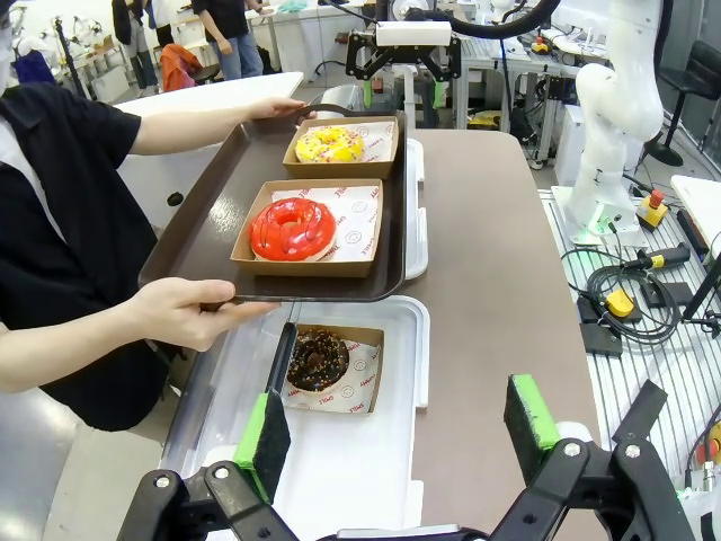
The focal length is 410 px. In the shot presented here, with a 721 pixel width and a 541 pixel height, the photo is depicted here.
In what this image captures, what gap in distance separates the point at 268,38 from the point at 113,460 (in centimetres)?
381.3

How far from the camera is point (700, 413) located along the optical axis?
22.38 inches

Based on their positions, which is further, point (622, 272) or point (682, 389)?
point (622, 272)

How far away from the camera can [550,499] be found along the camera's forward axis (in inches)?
2.87

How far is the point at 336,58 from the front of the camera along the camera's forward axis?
144.61 inches

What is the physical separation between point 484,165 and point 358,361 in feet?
1.917

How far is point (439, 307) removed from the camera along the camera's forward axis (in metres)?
0.631

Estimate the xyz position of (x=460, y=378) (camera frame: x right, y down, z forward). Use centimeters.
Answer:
(14.1, 14.3, 54.4)

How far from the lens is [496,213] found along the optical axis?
776mm

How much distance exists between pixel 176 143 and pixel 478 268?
561 mm

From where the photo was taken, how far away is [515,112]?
2.376 meters

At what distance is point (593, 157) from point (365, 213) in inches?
26.73

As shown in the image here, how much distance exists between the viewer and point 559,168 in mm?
2193

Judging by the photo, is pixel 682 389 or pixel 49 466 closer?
pixel 682 389

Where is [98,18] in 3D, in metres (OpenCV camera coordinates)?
(-2.850, -2.808, 3.162)

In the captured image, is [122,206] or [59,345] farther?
[122,206]

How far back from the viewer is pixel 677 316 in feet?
2.281
